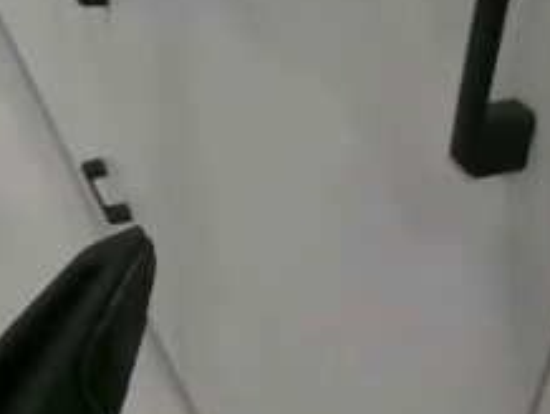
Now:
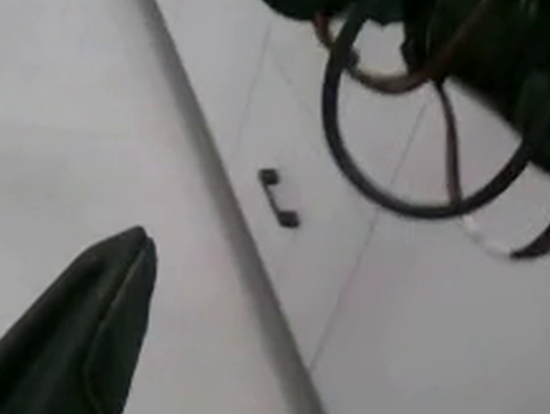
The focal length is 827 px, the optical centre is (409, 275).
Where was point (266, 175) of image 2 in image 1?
[91, 168]
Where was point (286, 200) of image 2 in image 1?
[116, 192]
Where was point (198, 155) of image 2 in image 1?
[63, 165]
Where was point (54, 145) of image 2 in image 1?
out of view
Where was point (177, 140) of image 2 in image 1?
[39, 154]
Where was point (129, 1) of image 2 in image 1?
out of view
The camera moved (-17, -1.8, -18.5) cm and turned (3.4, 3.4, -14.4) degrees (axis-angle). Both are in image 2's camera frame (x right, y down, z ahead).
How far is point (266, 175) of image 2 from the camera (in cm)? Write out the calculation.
Same point in image 1: (91, 168)
Lens distortion: small
Without the rotation = (91, 168) rotated by (-3.4, -3.4, 14.4) degrees = (68, 132)
Disparity in x = 68 - 266 = -198 px
Pixels from centre = 68 - 409 = -341 px
Depth = (focal length * move right - pixels from centre * move ahead) / disparity = (827 * (-17) - (-341) * (-18.5)) / (-198) = (-14059 - 6308.5) / (-198) = -20367.5 / (-198) = 102.9 cm
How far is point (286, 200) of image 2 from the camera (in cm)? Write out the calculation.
Same point in image 1: (116, 192)
Lens distortion: small
Without the rotation = (116, 192) rotated by (-3.4, -3.4, 14.4) degrees = (87, 162)
Disparity in x = 87 - 286 = -199 px
Pixels from centre = 87 - 409 = -322 px
Depth = (focal length * move right - pixels from centre * move ahead) / disparity = (827 * (-17) - (-322) * (-18.5)) / (-199) = (-14059 - 5957) / (-199) = -20016 / (-199) = 100.6 cm
